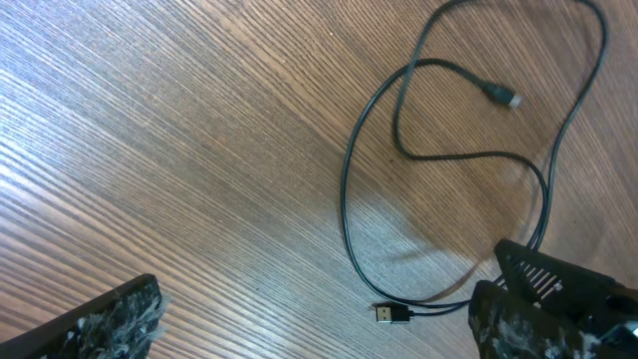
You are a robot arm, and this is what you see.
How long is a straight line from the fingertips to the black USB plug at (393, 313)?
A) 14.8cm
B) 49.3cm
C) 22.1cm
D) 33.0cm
C
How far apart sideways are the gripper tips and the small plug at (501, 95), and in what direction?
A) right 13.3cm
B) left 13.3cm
A
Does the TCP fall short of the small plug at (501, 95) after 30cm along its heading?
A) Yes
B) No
B
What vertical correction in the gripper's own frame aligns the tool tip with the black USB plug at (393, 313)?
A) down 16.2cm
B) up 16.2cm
A
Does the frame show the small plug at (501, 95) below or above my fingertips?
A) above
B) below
A
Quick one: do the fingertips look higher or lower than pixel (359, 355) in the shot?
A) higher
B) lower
A
